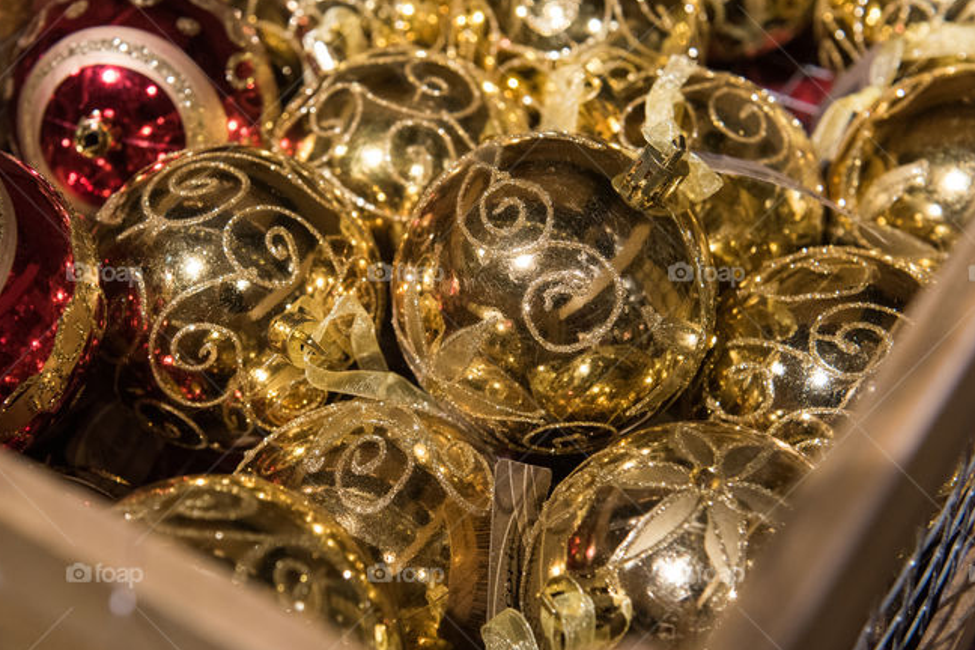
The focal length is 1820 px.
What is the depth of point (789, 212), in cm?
51.1
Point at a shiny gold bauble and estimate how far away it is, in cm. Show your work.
Location: (551, 295)
Opposite edges: (425, 196), (674, 394)
Apparent span = √((674 − 425)² + (394 − 196)²) = 318 px
Physical span ≈ 7.8 cm
Distance = focal length × physical span ÷ apparent span = 1820 × 7.8 ÷ 318 = 44.6 cm
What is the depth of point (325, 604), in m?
0.388
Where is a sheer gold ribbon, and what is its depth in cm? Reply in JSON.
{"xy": [911, 51], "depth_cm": 57.1}
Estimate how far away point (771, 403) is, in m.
0.462
